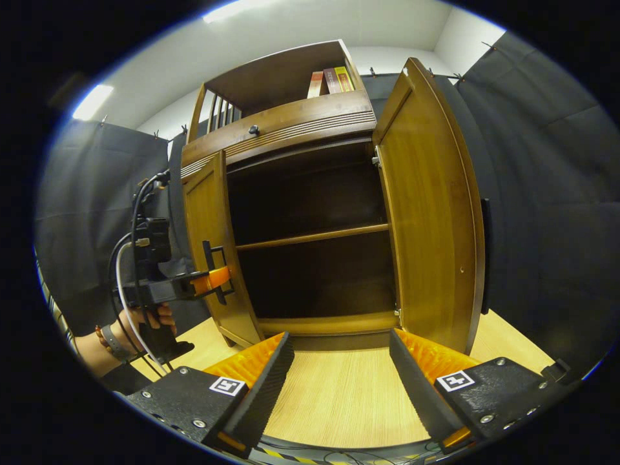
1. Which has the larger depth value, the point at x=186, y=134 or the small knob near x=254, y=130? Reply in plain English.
Seen from the camera, of the point at x=186, y=134 and the small knob near x=254, y=130 the further one is the point at x=186, y=134.
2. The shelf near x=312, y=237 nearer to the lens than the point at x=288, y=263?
Yes
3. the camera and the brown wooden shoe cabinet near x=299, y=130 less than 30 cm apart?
No
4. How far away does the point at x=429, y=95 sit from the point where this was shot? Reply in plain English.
From where the picture was taken, the point at x=429, y=95 is about 11.7 cm away.
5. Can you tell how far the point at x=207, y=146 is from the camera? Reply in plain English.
Measured from the camera, the point at x=207, y=146 is 51.1 cm away.
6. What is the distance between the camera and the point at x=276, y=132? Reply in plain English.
Measured from the camera, the point at x=276, y=132 is 45.5 cm away.
